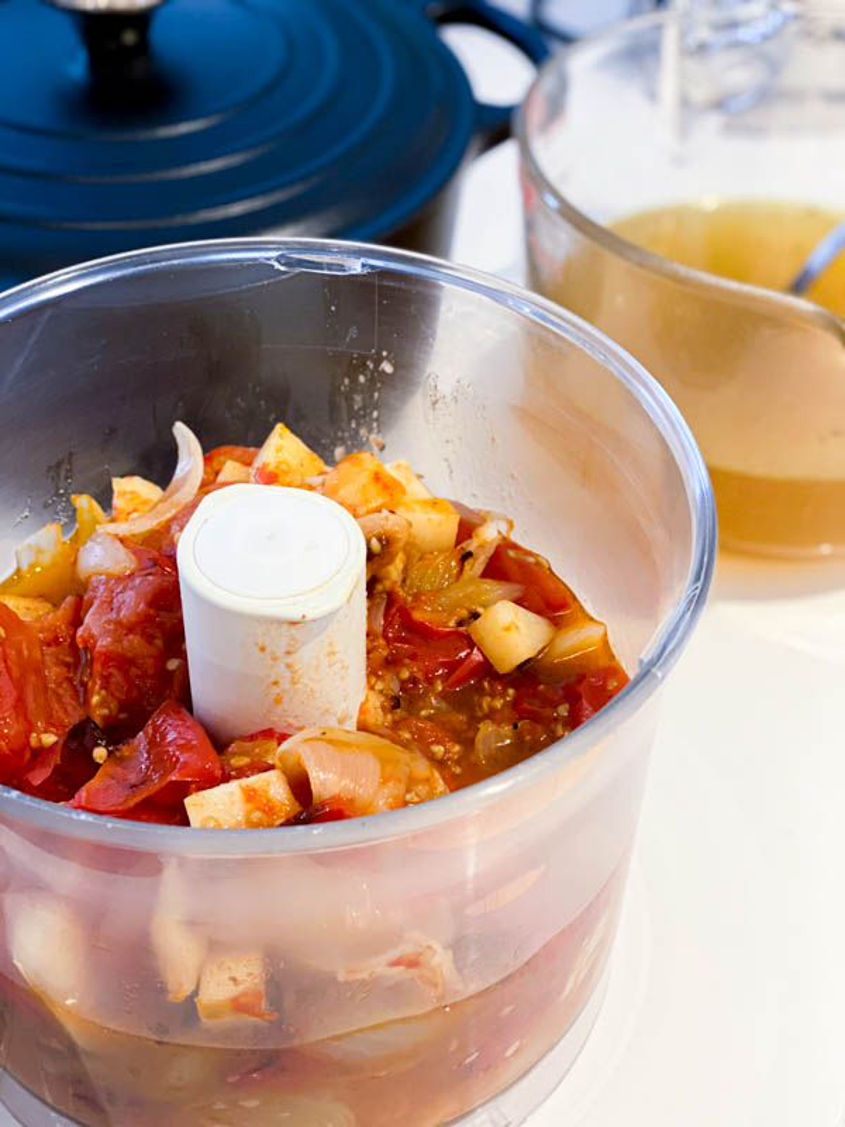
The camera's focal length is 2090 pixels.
How much distance lies between the diced onion piece at <358, 769> and the roasted tomato piece at <134, 643>, point to point, in cm?
7.3 cm
How wide must the gripper open to fit around the roasted tomato piece at <134, 643>, in cm?
2.5 cm
Sanity check: how long is the diced onion piece at <358, 769> really, in cm?
3.6 cm
